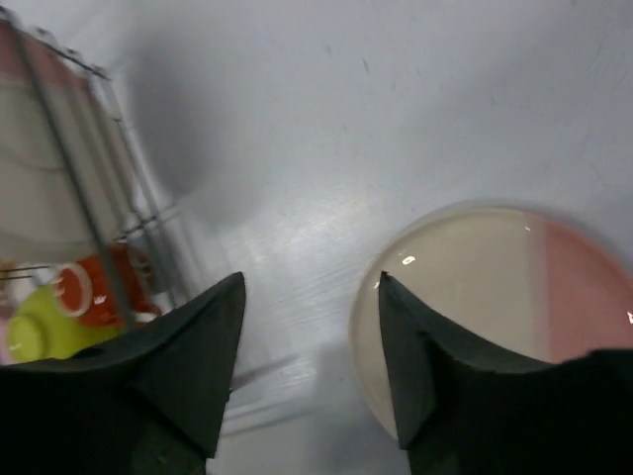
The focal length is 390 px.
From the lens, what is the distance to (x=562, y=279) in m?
0.27

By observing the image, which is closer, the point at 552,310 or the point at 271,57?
the point at 552,310

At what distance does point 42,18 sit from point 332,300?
1.485ft

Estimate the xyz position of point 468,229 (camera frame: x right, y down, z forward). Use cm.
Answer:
(10.7, -0.5, 29.0)

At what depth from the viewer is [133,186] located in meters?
0.36

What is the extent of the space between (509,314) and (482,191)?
9.2cm

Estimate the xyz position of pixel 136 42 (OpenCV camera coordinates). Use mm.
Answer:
(-189, -195, 389)

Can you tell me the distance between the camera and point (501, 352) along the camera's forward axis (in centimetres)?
7.8

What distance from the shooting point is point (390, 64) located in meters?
0.30

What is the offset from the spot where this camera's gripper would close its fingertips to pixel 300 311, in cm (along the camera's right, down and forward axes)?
(-1.6, 4.9, 19.9)

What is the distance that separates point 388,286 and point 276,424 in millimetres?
295

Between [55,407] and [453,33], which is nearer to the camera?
[55,407]

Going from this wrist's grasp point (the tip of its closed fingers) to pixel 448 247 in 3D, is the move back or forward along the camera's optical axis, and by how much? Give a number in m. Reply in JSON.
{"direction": "forward", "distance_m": 0.147}

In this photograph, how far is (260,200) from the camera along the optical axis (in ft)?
1.16

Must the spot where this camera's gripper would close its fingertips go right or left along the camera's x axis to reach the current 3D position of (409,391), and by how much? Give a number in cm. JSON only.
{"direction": "right", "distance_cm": 2.6}

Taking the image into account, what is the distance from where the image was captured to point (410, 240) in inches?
12.06

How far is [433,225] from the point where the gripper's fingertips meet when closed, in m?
0.18

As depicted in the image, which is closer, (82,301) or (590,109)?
(590,109)

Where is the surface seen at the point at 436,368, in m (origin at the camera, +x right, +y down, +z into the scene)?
(0.021, 0.025, 0.072)

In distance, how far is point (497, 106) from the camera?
0.28 metres

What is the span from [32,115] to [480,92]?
33.2 centimetres

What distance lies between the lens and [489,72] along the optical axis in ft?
0.90

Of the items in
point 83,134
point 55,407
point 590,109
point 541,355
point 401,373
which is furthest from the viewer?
point 83,134

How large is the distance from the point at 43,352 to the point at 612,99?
0.51m

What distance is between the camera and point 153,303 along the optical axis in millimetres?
379

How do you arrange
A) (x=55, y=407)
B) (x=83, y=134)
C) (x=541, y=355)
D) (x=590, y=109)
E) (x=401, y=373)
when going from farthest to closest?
(x=83, y=134), (x=541, y=355), (x=590, y=109), (x=401, y=373), (x=55, y=407)
